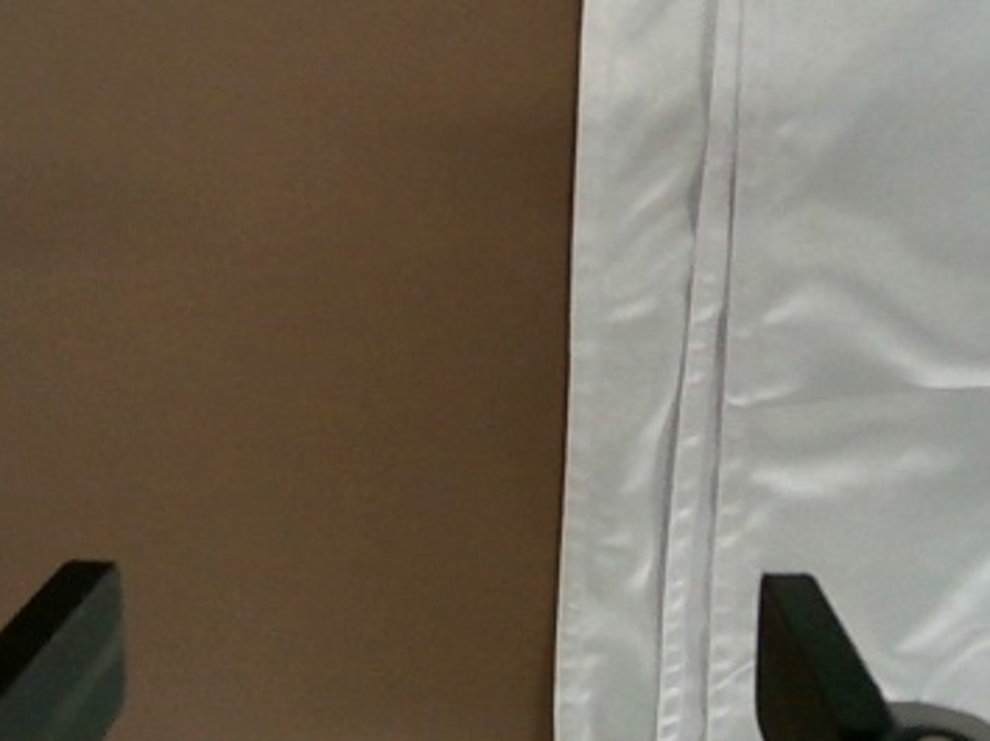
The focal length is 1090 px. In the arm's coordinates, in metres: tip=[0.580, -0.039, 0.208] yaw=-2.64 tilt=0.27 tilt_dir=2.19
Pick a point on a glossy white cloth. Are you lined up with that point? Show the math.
Glossy white cloth: pixel (988, 166)
Going straight down, the gripper lands at: (456, 182)
Offset right in the image: about 0.180 m
Offset up in the image: about 0.000 m
Image right, in the arm's axes = (cos(yaw), sin(yaw)) = (cos(-2.64), sin(-2.64)) = (-0.877, -0.481)
Image up, in the arm's axes = (-sin(yaw), cos(yaw)) = (0.481, -0.877)
Move = offset right * image right + offset up * image up = 0.180 * (-0.877, -0.481) + 0.000 * (0.481, -0.877) = (-0.158, -0.087) m
New position = tip + move = (0.580, -0.039) + (-0.158, -0.087) = (0.422, -0.126) m
Distance to move = sqrt((-0.158)^2 + (-0.087)^2) = 0.180 m
Lined up (within 0.02 m)? 0.180 >= 0.02, so no
